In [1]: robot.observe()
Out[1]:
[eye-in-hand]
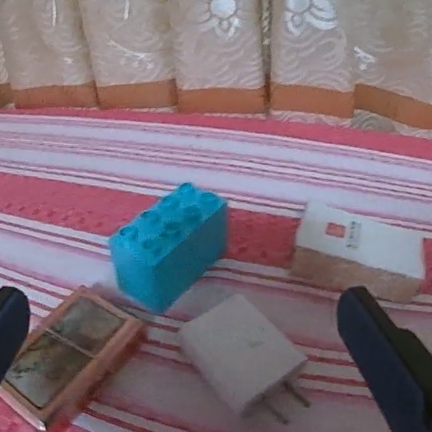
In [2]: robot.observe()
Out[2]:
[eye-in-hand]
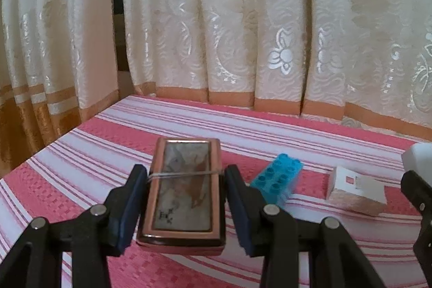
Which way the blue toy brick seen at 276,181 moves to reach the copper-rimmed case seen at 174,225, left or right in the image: left.
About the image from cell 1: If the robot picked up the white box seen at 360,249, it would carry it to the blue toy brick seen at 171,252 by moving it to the left in the frame.
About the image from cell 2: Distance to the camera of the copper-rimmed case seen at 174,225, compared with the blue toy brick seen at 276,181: closer.
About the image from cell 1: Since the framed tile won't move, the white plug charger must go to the left in the image to meet it.
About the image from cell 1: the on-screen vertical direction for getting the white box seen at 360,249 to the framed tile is down
